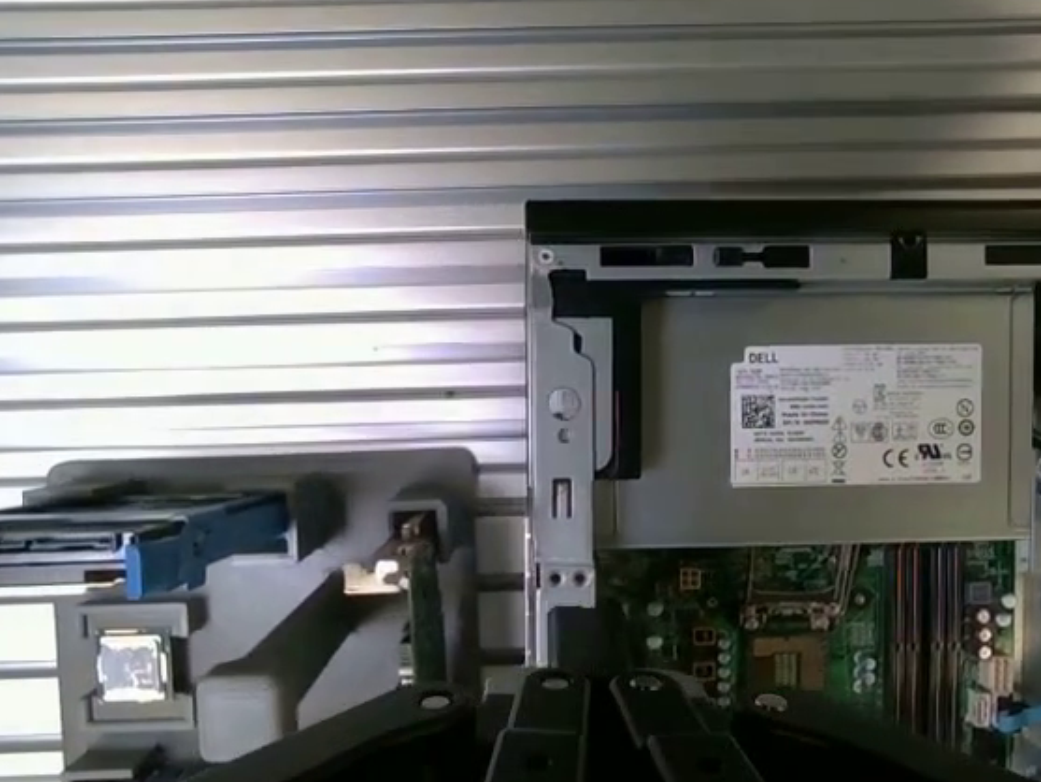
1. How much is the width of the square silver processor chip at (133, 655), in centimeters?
approx. 3.5 cm
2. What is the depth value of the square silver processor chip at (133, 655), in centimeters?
approx. 36.4 cm
